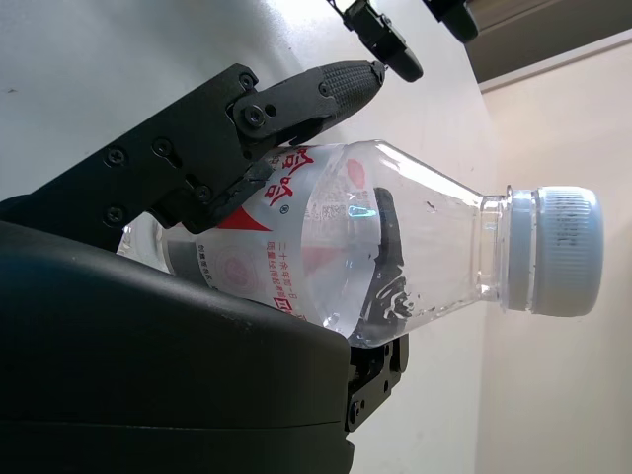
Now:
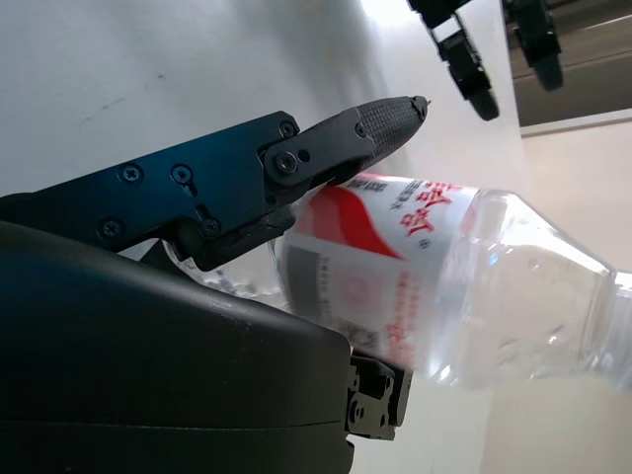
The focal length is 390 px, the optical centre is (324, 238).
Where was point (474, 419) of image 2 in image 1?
[461, 377]
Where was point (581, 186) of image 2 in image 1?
[544, 132]
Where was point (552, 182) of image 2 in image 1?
[516, 133]
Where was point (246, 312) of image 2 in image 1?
on the gripper
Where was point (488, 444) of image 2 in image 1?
[482, 399]
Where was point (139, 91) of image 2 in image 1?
out of view
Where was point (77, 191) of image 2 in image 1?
on the gripper
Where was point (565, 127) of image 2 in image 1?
[521, 76]
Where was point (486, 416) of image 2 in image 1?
[476, 372]
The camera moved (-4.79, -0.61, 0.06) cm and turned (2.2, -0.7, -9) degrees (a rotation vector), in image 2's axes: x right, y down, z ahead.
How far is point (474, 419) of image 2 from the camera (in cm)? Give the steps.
In image 1: (461, 377)
Lens distortion: small
Without the rotation = (461, 377) rotated by (-2.2, 0.7, 9) degrees = (443, 415)
Parallax in x = 443 - 474 = -31 px
Pixels from centre = 443 - 324 = 119 px
Depth = (focal length · move right - pixels from centre · move ahead) / parallax = (390 · (-4.79) - 119 · 0.06) / (-31) = (-1868.1 - 7.14) / (-31) = -1875.24 / (-31) = 60.5 cm
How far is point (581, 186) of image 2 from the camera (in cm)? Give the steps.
In image 1: (544, 132)
Lens distortion: small
Without the rotation = (544, 132) rotated by (-2.2, 0.7, 9) degrees = (561, 183)
Parallax in x = 561 - 581 = -20 px
Pixels from centre = 561 - 324 = 237 px
Depth = (focal length · move right - pixels from centre · move ahead) / parallax = (390 · (-4.79) - 237 · 0.06) / (-20) = (-1868.1 - 14.22) / (-20) = -1882.32 / (-20) = 94.1 cm
